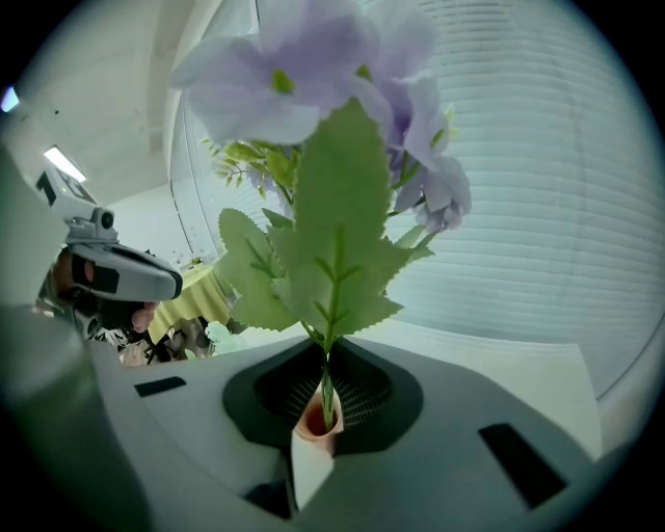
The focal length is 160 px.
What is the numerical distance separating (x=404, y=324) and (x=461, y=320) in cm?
12.6

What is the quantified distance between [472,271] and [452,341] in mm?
144

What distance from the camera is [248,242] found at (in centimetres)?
9.3

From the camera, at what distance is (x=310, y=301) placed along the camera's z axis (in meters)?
0.076

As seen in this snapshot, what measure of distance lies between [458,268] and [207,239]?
1780mm

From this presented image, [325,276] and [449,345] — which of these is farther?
[449,345]

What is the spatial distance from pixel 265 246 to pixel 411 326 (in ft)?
1.149

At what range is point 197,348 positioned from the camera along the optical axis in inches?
50.90

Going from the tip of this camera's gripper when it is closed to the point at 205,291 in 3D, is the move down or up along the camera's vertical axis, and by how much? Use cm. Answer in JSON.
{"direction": "down", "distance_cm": 22.4}

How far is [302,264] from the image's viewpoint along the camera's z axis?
0.071 m

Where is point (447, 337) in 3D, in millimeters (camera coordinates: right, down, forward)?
(240, 156, 261)

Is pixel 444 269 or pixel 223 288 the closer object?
pixel 444 269

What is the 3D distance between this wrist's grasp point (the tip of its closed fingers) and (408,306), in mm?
300

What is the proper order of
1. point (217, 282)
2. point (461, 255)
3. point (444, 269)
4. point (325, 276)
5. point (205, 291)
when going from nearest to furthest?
point (325, 276) → point (461, 255) → point (444, 269) → point (205, 291) → point (217, 282)

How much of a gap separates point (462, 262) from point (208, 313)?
174.7 cm

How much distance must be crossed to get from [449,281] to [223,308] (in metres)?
1.768

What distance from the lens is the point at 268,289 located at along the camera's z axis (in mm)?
90

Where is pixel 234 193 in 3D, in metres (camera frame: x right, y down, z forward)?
(-0.423, -0.298, 0.597)

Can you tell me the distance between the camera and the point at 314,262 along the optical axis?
0.070 meters

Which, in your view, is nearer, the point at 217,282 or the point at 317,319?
the point at 317,319

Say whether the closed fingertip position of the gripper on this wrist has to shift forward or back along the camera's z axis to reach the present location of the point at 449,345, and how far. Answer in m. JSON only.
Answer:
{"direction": "forward", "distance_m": 0.138}

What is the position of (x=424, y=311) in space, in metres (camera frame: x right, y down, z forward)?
(0.210, 0.111, 0.314)

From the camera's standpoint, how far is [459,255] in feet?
0.760

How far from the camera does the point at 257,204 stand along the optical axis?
518 mm

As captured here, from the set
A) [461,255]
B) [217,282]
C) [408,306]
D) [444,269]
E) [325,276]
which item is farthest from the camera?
[217,282]

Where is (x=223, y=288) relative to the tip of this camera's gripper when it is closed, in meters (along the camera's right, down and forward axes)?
(-1.100, 0.225, 1.332)

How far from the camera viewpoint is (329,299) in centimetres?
7.5
